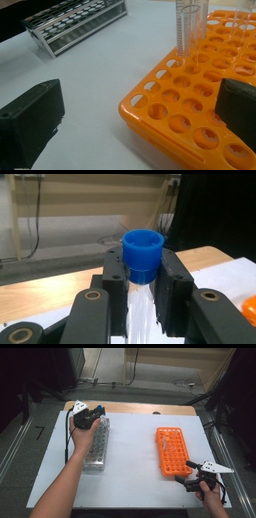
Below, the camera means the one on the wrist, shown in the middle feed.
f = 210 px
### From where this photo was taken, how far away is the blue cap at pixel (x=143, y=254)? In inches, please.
It's about 3.5 in away.

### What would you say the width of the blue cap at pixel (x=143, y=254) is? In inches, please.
0.7 in or so.

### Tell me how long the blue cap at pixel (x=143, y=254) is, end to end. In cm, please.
2.6 cm.

